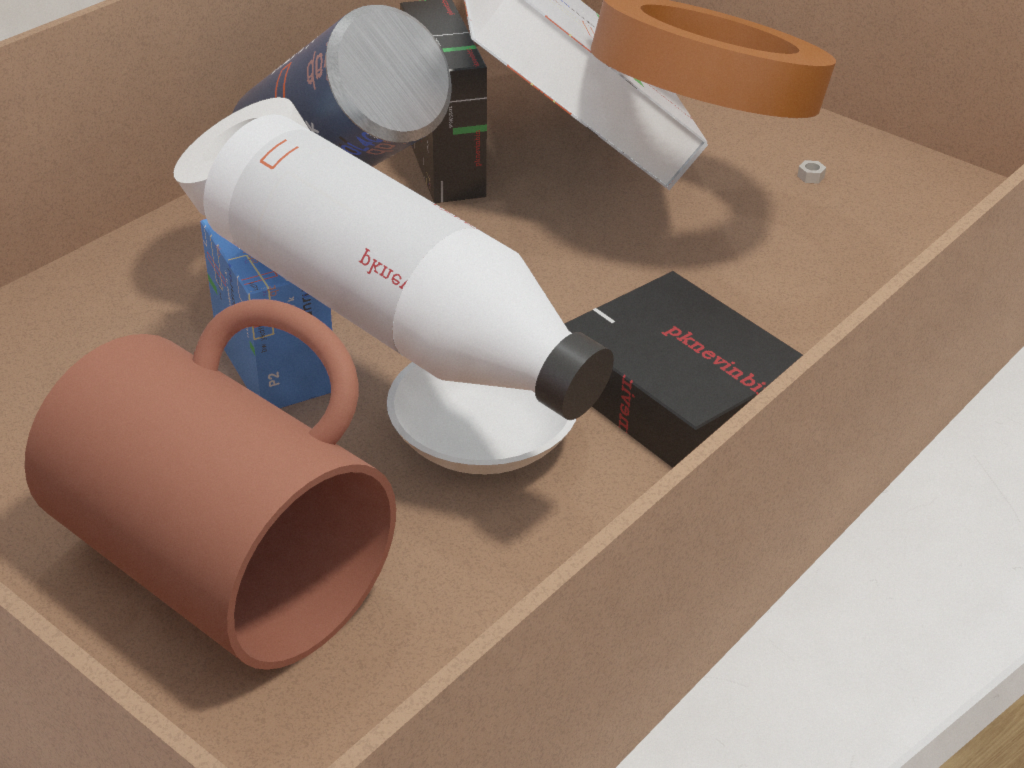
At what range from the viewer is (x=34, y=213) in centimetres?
71.6

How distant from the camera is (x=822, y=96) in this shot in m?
0.67

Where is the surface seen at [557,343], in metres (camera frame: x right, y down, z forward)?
(0.016, -0.015, 0.537)

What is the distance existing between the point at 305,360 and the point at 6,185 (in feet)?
0.59

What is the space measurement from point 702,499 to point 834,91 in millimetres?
464

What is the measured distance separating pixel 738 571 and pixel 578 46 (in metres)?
0.28

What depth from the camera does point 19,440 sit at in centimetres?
63.3

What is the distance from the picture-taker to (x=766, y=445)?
491mm

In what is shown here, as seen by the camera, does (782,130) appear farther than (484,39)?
Yes

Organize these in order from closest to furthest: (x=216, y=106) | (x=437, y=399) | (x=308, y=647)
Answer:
(x=308, y=647), (x=437, y=399), (x=216, y=106)

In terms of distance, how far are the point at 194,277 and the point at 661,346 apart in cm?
24.0

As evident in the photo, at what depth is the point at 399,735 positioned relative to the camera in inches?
14.78

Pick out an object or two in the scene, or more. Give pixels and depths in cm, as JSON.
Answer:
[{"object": "can", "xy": [365, 83], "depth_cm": 67.5}, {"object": "bottle", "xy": [398, 266], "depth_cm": 54.9}]

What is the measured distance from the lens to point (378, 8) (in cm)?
68.7

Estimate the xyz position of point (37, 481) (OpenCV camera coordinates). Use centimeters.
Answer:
(-17.5, 3.6, 54.7)

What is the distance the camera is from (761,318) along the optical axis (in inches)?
27.94

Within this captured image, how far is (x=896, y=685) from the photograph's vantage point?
540mm
